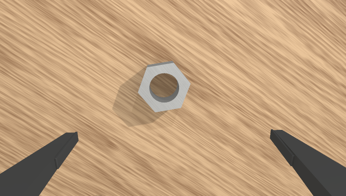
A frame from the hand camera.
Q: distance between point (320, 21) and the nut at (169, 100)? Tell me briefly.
~0.153 m

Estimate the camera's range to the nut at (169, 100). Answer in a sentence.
The nut at (169, 100) sits about 0.225 m away.

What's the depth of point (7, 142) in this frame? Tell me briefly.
About 0.241 m from the camera.

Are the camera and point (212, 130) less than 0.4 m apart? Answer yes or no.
yes

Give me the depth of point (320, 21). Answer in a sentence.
The depth is 0.234 m.

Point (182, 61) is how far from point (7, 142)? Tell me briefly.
roughly 0.176 m

